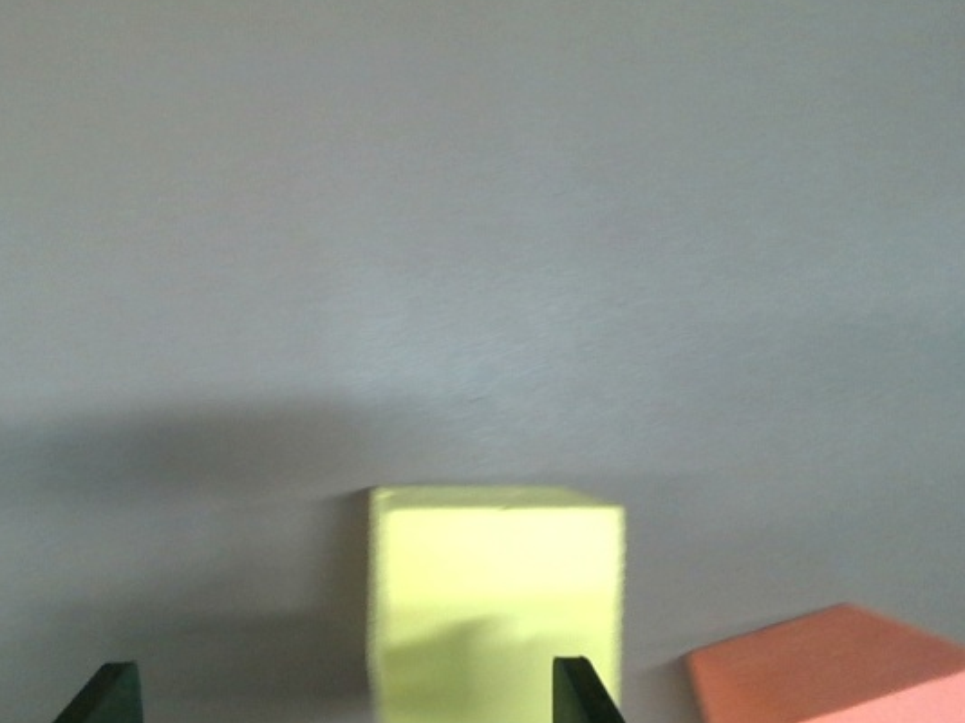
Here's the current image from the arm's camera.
Is the orange block @ (850, 694) found on the right side of the jaws from the camera's view? Yes
need to line up on the yellow block @ (496, 582), how much each way
Use centimeters. right 3.7 / up 1.4
Should the gripper go up or down in the onboard camera view so it's aimed squarely at the orange block @ (850, 694)? down
